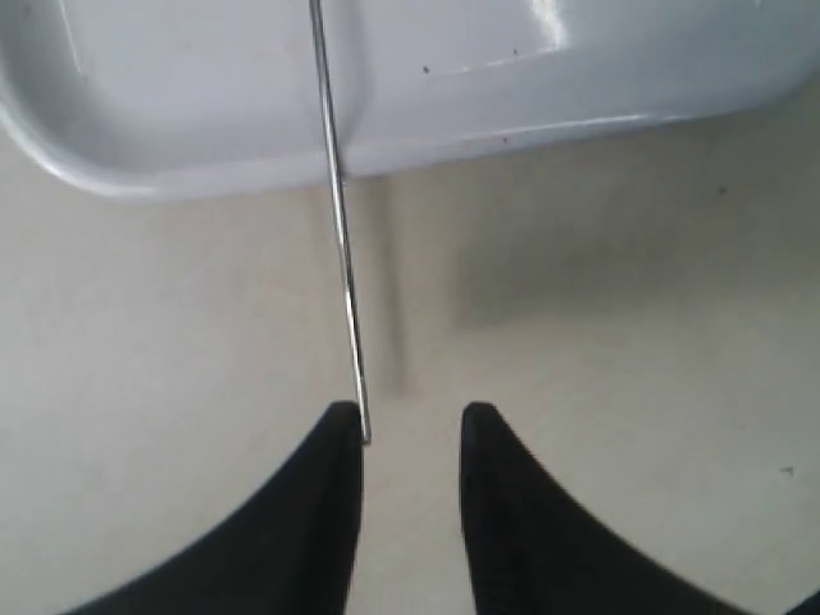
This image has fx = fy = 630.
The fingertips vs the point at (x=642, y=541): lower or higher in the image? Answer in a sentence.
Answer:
The fingertips are higher in the image.
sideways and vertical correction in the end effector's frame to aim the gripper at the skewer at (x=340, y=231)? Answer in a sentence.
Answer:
Move 1.8 cm to the left and 2.9 cm up.
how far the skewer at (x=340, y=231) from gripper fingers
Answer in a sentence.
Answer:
It measures 5.7 cm.
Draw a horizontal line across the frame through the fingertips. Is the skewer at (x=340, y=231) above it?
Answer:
Yes.
